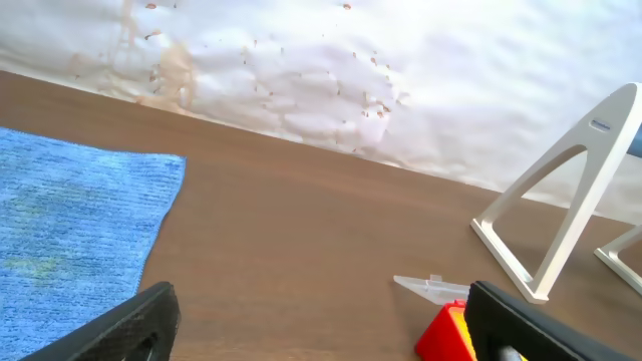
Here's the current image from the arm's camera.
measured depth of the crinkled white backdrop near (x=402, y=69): 58cm
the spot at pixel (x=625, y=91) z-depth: 37cm
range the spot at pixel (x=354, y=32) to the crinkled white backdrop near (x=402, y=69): 11cm
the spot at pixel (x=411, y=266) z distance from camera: 41cm
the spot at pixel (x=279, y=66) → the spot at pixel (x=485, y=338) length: 54cm
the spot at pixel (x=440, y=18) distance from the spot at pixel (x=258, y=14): 31cm
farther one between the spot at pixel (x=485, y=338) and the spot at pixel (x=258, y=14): the spot at pixel (x=258, y=14)
